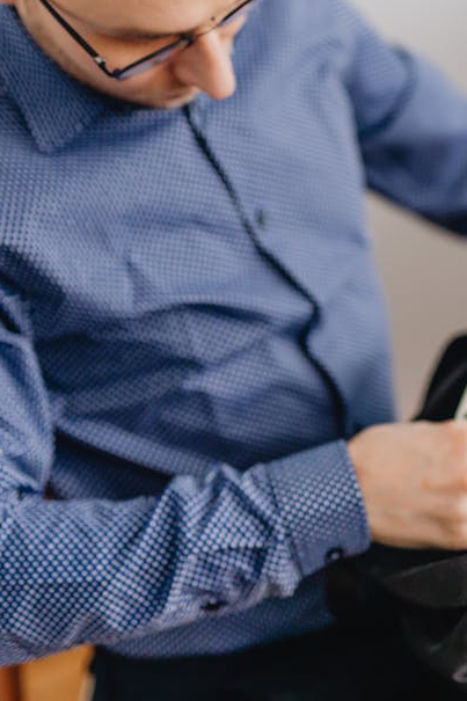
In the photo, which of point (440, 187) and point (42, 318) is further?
point (440, 187)

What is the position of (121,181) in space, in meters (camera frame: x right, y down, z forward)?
(-0.08, -0.12, 0.90)

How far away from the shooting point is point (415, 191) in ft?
3.87

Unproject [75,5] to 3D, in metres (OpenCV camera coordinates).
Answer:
(-0.10, -0.21, 0.76)

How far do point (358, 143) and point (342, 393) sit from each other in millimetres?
271

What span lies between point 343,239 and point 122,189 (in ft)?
0.77

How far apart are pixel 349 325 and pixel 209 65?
1.04ft

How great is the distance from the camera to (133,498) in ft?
3.11

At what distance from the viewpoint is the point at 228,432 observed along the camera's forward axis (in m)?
0.99

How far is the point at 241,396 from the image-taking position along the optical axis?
0.98 meters

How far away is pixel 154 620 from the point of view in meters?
0.85

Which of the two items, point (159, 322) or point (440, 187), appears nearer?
point (159, 322)

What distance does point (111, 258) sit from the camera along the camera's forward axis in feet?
2.98

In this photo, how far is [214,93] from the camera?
0.83 m

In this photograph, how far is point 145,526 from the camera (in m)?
0.85

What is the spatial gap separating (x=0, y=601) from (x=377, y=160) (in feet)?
1.87

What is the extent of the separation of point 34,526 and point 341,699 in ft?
1.03

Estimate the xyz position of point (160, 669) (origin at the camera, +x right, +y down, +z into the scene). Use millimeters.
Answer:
(-60, 262, 1044)

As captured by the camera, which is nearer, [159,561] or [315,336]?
[159,561]

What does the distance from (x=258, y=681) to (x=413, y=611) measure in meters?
0.17

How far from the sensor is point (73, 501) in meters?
0.90
